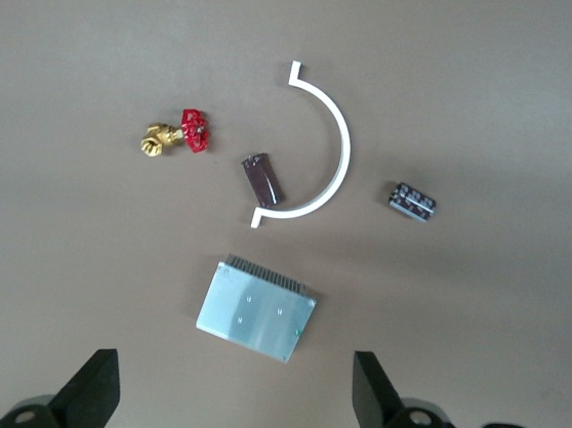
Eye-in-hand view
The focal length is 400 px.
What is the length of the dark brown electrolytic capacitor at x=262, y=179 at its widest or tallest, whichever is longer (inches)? ~2.5 inches
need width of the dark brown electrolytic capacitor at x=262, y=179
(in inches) ~1.2 inches
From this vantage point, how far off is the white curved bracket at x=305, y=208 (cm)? ~48.1 centimetres
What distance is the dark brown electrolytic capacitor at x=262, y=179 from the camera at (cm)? ~47.8 centimetres
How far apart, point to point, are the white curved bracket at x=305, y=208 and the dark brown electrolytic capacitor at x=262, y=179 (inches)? ~2.5 inches
